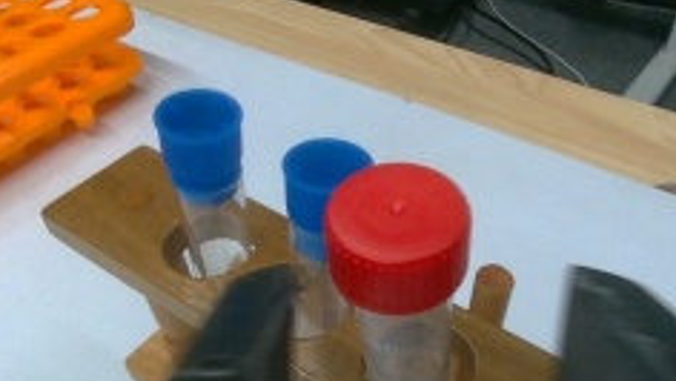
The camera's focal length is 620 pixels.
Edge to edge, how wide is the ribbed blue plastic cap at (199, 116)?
0.6 inches
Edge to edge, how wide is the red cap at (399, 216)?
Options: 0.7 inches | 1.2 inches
0.7 inches
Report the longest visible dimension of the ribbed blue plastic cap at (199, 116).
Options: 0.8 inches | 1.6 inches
0.8 inches
